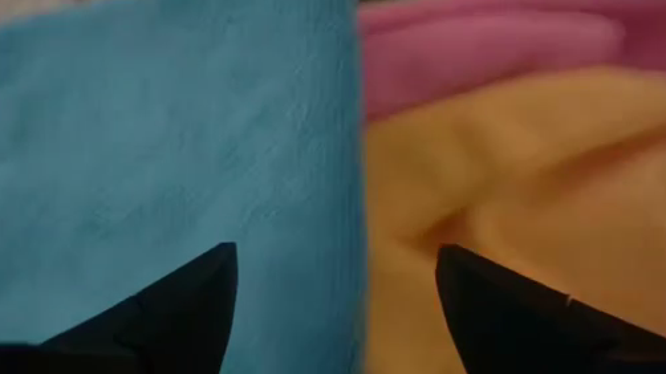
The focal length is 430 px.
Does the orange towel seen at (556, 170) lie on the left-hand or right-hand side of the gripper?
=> right
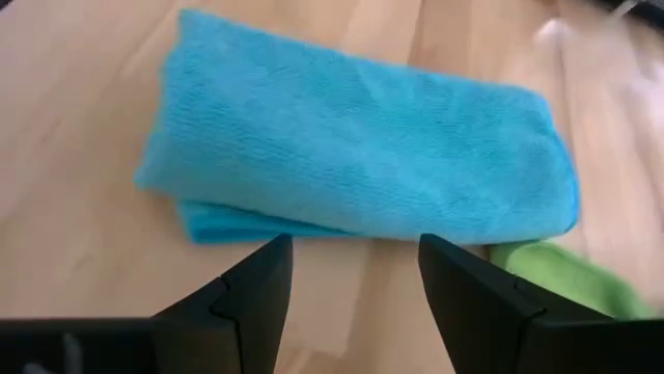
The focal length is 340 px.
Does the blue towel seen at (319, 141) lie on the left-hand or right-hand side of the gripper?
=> left
